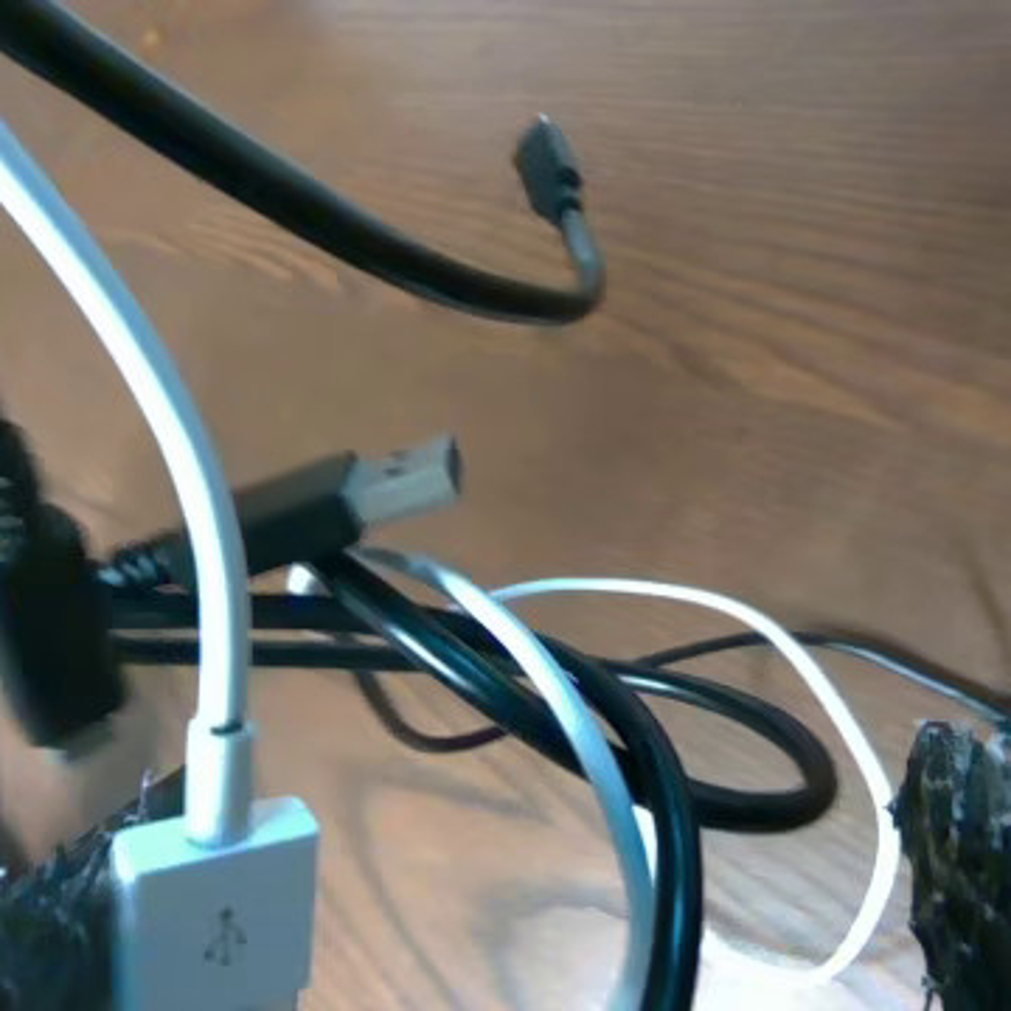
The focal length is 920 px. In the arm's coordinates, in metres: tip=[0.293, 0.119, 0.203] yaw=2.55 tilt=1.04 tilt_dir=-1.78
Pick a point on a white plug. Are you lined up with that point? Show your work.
White plug: pixel (214, 902)
Spot straight below the gripper: (965, 933)
Gap right in the image: about -0.021 m
Gap up in the image: about -0.008 m (as if seen from straight overhead; perspective puts the point's pixel above the landing spot)
Image right, in the arm's axes = (cos(yaw), sin(yaw)) = (cos(2.55), sin(2.55)) = (-0.830, 0.558)
Image up, in the arm's axes = (-sin(yaw), cos(yaw)) = (-0.558, -0.830)
Move = gap right * image right + gap up * image up = -0.021 * (-0.830, 0.558) + (-0.008) * (-0.558, -0.830) = (0.022, -0.005) m
Target = tip + move = (0.293, 0.119) + (0.022, -0.005) = (0.315, 0.114) m
Length of the move = sqrt(0.022^2 + (-0.005)^2) = 0.023 m
Lined up (within 0.02 m)? 0.023 >= 0.02, so no
